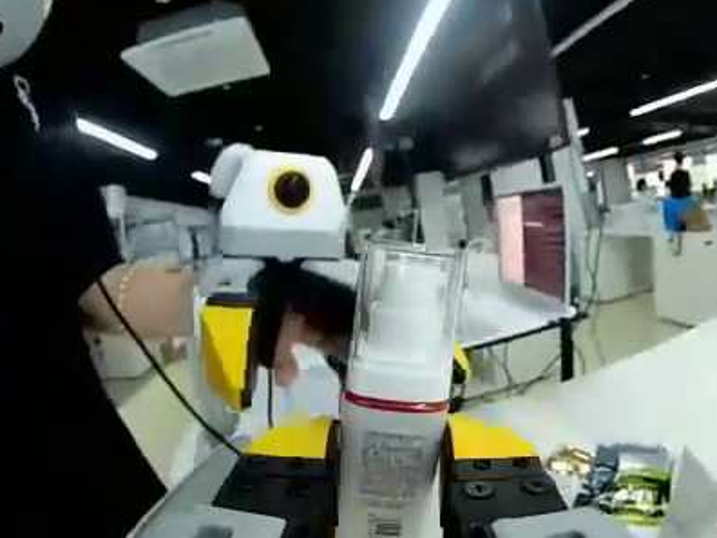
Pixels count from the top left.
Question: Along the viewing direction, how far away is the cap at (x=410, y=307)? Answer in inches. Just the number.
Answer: 3.8

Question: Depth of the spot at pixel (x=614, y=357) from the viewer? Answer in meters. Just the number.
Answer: 2.098

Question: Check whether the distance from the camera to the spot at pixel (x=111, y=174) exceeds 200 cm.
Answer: yes

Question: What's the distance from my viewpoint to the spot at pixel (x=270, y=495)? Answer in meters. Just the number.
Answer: 0.072

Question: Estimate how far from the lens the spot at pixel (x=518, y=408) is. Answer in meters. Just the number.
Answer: 0.591

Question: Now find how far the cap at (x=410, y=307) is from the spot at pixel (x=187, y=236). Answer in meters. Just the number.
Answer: 5.847

